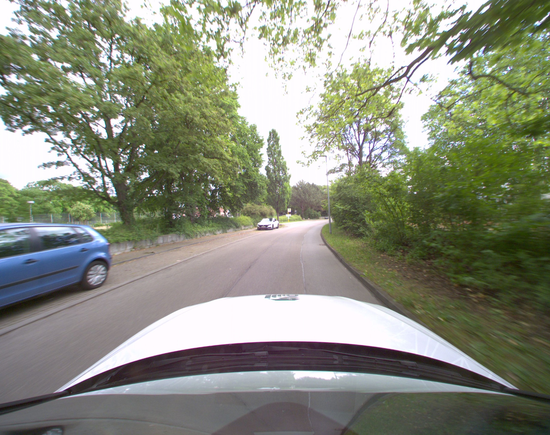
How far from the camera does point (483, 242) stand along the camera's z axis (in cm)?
368

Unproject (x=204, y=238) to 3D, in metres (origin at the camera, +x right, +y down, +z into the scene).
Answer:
(-5.25, 1.55, 14.53)

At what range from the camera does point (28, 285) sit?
330 centimetres

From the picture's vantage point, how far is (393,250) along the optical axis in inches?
273

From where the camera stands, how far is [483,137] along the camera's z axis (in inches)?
156

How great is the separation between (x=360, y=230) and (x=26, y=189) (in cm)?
12068

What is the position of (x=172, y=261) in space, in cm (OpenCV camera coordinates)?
(-362, 153, 701)

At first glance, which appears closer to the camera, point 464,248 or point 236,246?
point 464,248

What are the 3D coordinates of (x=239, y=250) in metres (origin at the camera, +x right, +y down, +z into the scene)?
(-1.85, 1.57, 9.60)

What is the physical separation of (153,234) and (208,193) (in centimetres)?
1289

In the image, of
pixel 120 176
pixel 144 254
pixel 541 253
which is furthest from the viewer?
pixel 120 176

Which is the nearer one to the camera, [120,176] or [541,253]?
[541,253]

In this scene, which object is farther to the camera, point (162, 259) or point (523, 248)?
point (162, 259)

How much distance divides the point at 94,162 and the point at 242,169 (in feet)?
23.5

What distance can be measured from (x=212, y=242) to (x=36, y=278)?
9370 mm

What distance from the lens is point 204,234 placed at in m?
16.2

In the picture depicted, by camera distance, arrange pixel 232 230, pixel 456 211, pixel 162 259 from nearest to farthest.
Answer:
pixel 456 211 → pixel 162 259 → pixel 232 230

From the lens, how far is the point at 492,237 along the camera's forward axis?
336cm

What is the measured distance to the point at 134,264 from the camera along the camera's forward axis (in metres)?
6.88

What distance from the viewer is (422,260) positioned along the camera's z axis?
570 centimetres

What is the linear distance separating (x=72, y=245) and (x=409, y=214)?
9316mm

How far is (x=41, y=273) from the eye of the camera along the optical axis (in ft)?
11.4

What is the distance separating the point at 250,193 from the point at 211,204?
5601mm
